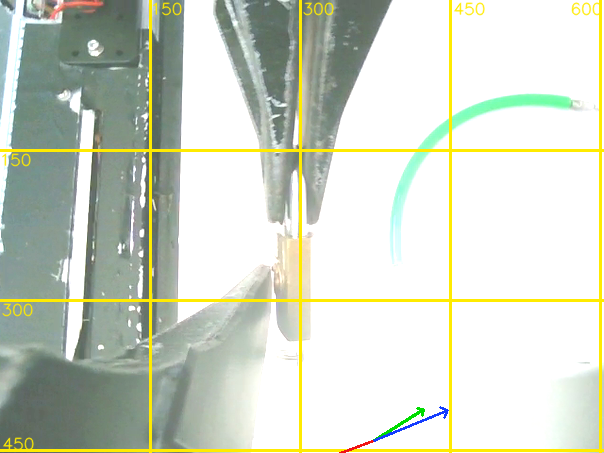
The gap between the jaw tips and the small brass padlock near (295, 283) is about 1.2 inches.
